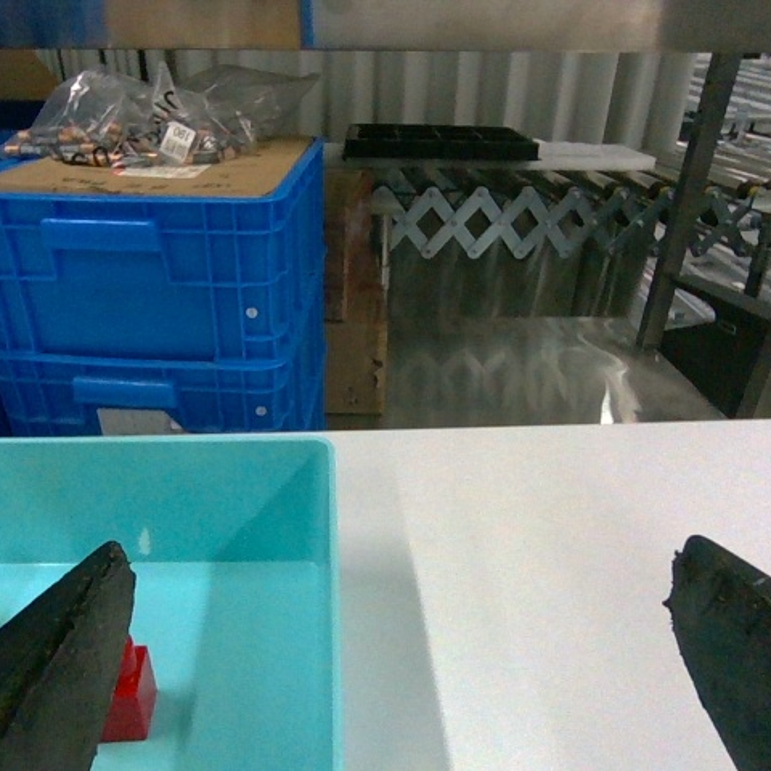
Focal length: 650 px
(1) In gripper-forward terms, how far away is the red block from the tips? I need it in cm. Leave out the unit.
Solution: 12.8
(2) With respect to the gripper, is the red block located on the left or on the right?
Solution: left
